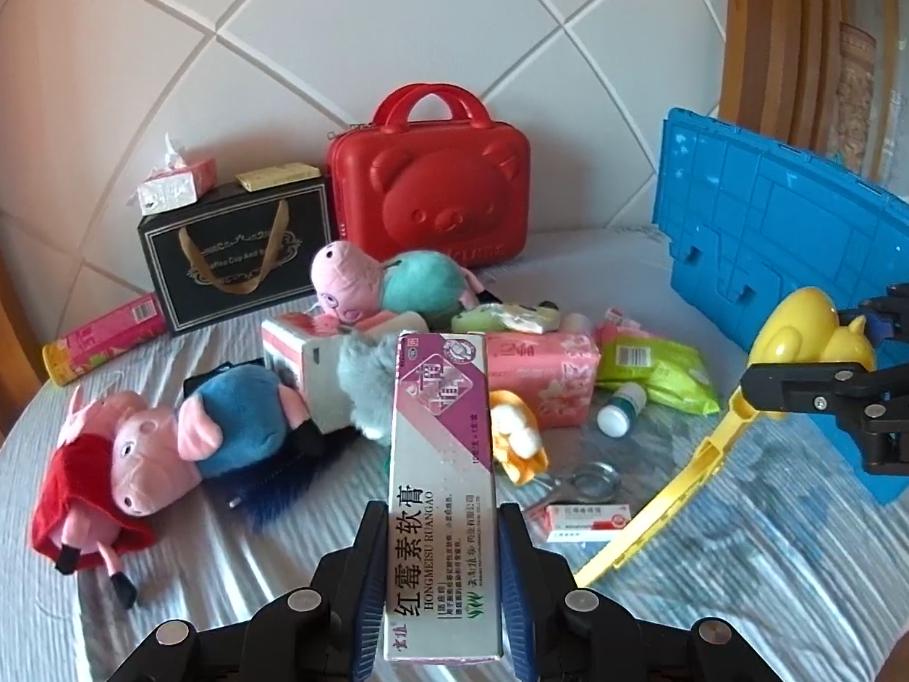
Prompt: A vertical line starts at the photo's centre and slides sideways. To reach a side edge without ever crossing the cloth at pixel column 81, row 465, which way should it slide, right or left?
Response: right

Prompt: Where would you grab the yellow duck toy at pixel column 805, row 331, its right or left side, to pull it out toward the nearest side edge of the image?
Response: right

Prompt: In a top-bottom mirrored copy of this photo, which side shows the yellow duck toy, right or left?
Response: right

